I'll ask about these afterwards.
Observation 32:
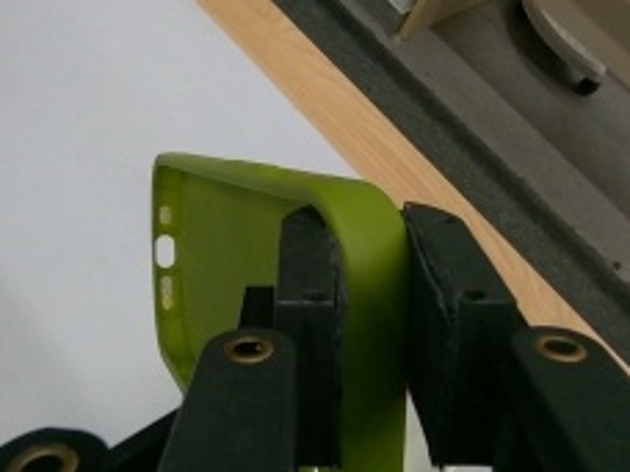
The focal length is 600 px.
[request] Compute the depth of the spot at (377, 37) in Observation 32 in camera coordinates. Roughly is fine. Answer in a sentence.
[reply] Its depth is about 168 cm.
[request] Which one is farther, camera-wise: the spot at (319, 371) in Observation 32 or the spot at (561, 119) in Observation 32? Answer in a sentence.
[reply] The spot at (561, 119) in Observation 32 sits farther back.
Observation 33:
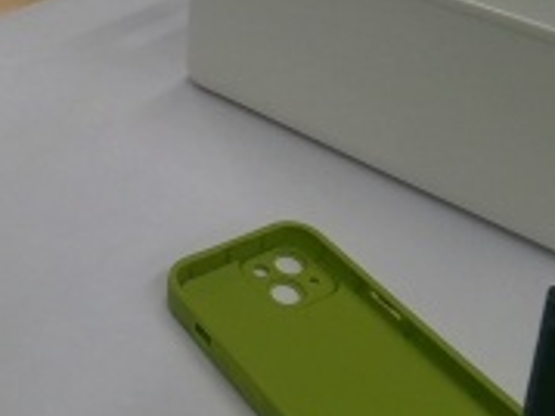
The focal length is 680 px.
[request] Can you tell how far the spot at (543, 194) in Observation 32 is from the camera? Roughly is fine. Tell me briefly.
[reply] Around 157 cm.
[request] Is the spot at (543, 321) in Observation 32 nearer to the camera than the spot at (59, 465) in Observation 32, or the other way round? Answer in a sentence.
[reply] Pretty sure it's the spot at (59, 465) in Observation 32.
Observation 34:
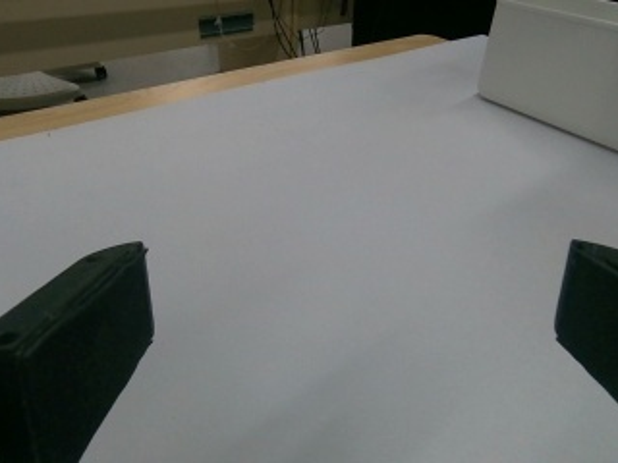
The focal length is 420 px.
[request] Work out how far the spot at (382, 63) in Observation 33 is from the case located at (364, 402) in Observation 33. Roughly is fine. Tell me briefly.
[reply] Around 16 cm.
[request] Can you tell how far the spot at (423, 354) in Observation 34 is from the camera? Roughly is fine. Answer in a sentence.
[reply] It's roughly 20 cm from the lens.
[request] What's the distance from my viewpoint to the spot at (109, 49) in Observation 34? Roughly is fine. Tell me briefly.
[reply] 130 cm.
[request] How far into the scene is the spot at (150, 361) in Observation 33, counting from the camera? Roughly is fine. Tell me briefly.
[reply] Close to 24 cm.
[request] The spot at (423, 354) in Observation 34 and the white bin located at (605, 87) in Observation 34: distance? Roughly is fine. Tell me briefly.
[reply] About 30 cm apart.
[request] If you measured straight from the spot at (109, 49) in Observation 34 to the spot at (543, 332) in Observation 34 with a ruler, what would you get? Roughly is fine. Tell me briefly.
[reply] Approximately 146 cm.
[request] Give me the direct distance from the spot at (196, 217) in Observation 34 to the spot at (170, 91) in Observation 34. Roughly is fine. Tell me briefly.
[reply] ~26 cm
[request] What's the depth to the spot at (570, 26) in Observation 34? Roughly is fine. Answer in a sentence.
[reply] That's 34 cm.
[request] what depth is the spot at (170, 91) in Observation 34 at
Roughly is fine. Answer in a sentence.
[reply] I'd say 46 cm.
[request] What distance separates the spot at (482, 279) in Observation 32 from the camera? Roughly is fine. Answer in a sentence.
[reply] That's 8 cm.
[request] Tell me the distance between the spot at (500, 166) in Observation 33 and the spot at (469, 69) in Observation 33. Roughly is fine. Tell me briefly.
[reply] About 5 cm apart.
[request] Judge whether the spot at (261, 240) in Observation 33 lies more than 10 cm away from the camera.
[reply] Yep.
